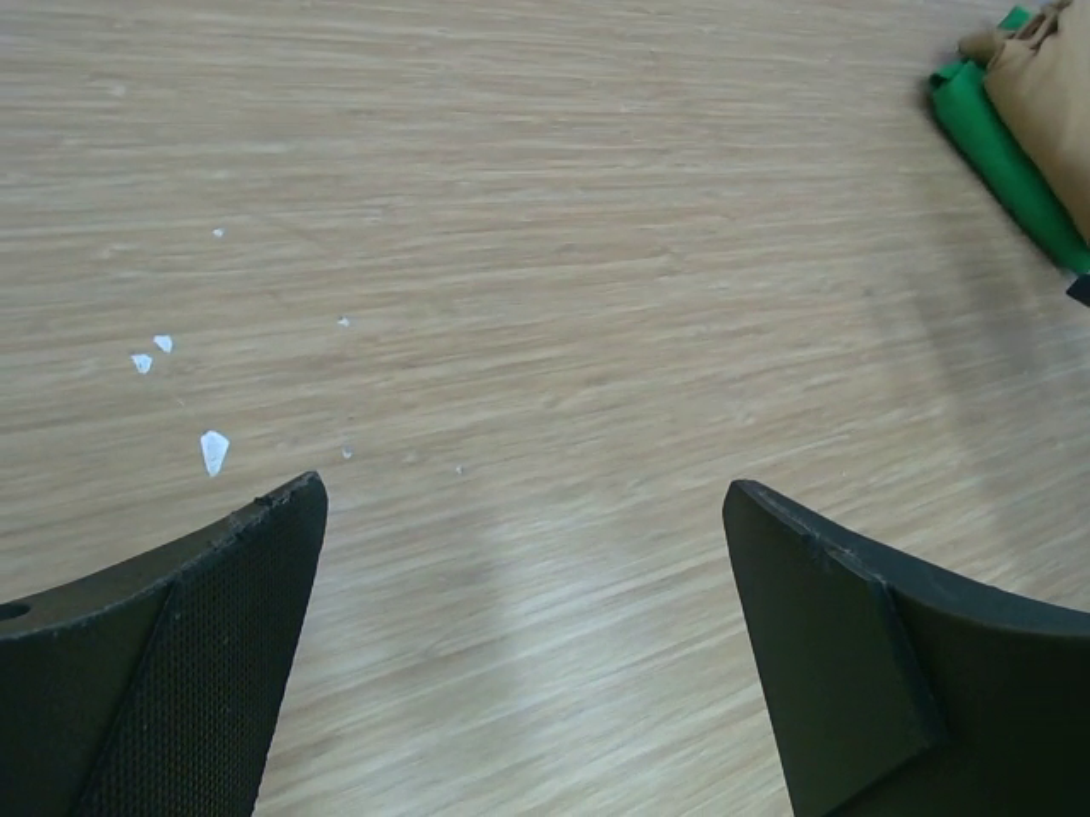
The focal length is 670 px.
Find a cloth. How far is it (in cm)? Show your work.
Location: (966, 114)
Endpoints: (943, 67), (1062, 265)
Apparent size = √((1062 − 943)² + (265 − 67)²) = 231 px
Real size ≈ 17.1 cm
Depth = focal length × real size ÷ apparent size = 670 × 17.1 ÷ 231 = 49.6 cm
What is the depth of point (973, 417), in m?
0.41
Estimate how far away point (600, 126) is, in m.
0.36
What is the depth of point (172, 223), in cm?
25.9
